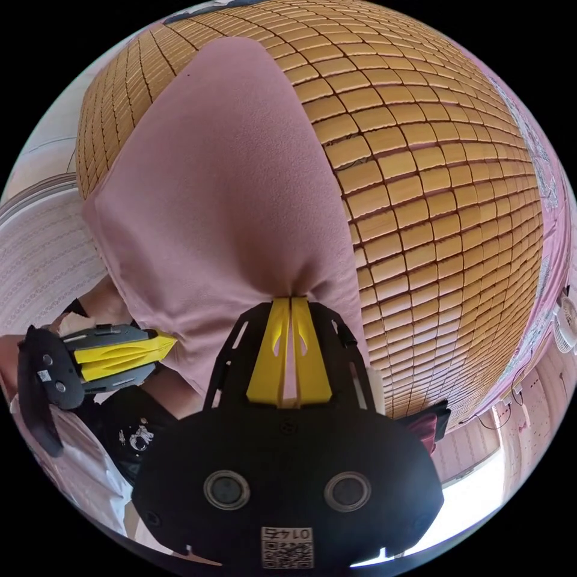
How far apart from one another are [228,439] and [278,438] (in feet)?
0.052

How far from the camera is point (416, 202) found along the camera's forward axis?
12.5cm

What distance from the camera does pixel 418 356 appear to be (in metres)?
0.216

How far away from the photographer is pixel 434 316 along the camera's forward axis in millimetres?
181

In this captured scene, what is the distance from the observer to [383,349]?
0.713 feet

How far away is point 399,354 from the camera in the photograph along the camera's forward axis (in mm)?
219

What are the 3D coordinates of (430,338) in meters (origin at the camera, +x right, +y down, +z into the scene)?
(0.214, 0.068, 0.197)

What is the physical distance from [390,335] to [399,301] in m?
0.055

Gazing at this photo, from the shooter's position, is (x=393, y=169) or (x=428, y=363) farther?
(x=428, y=363)

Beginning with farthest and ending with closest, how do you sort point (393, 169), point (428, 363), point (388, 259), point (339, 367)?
1. point (428, 363)
2. point (388, 259)
3. point (393, 169)
4. point (339, 367)

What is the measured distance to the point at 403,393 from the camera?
0.875 ft

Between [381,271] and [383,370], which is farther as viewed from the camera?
[383,370]

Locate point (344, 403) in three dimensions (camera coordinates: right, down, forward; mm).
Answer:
(21, 42, 55)

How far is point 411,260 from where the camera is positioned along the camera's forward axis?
0.155 m

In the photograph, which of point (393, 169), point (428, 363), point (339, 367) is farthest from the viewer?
point (428, 363)

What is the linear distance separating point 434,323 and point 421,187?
0.586ft

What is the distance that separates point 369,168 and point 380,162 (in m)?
0.013

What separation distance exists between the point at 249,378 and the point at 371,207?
0.167m

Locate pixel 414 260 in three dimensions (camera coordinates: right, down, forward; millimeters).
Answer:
(138, -37, 155)

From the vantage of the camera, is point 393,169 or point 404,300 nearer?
point 393,169

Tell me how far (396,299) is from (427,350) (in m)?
0.127

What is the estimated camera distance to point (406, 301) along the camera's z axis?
17.9 centimetres

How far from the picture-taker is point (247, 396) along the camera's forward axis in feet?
0.188
